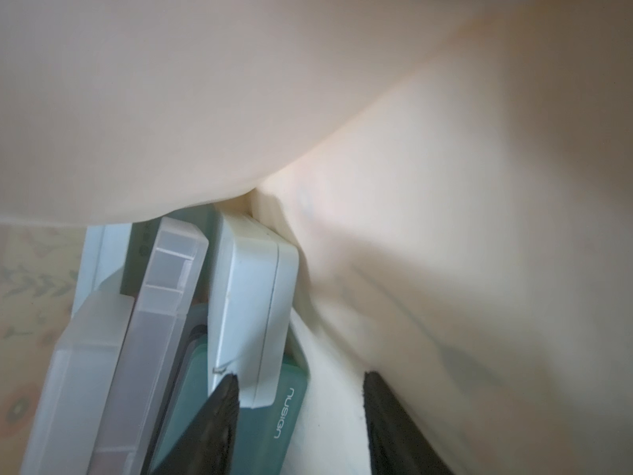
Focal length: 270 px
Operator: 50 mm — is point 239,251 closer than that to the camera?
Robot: No.
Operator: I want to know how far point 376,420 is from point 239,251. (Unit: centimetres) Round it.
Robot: 7 cm.
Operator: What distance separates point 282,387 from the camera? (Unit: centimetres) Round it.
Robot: 14 cm.
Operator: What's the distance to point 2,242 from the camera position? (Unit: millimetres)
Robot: 374 mm.
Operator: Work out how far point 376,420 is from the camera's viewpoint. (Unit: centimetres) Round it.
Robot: 8 cm.
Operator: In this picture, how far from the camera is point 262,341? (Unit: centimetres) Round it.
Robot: 12 cm.
